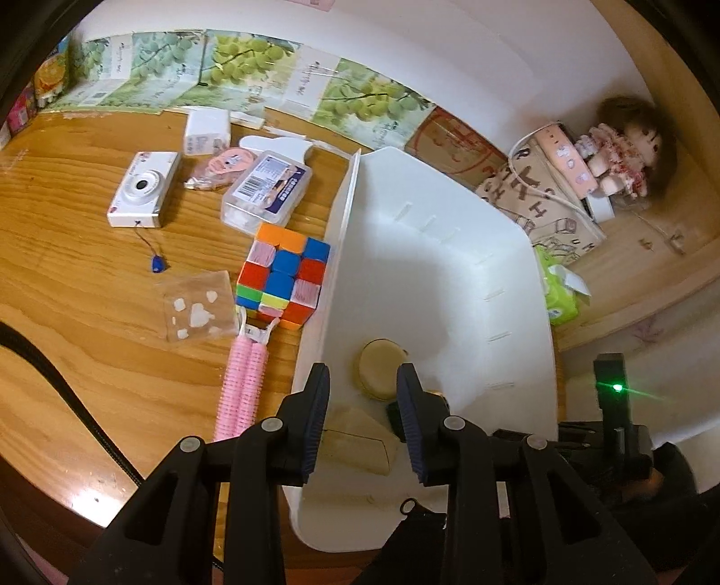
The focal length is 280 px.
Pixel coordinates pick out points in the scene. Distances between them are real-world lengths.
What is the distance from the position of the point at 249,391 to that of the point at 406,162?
0.818ft

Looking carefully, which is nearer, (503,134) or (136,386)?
(136,386)

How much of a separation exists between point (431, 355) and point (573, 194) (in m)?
0.311

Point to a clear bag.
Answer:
(198, 311)

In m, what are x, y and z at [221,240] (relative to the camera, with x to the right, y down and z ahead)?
(-0.126, -0.055, 0.222)

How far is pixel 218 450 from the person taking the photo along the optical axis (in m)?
0.068

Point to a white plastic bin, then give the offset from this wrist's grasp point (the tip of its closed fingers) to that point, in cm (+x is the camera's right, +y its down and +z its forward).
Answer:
(450, 251), offset (12.0, -10.1, 22.2)

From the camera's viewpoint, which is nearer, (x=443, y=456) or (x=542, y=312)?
(x=443, y=456)

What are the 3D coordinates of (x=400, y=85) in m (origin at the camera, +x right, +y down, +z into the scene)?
(0.056, -0.310, 0.304)

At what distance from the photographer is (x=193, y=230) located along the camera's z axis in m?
0.212

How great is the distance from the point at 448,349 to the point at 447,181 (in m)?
0.182

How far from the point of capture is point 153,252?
0.188 meters

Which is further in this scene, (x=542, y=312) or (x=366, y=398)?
(x=542, y=312)

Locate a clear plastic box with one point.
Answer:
(267, 193)

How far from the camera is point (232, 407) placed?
0.163 metres

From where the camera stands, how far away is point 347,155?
34.1 cm

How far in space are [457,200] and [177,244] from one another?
294mm

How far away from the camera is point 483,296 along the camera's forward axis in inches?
13.60

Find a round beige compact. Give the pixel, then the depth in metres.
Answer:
(380, 369), 0.228 metres

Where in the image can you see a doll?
(630,148)

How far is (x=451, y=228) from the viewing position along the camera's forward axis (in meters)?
0.328

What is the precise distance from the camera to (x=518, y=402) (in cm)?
25.5
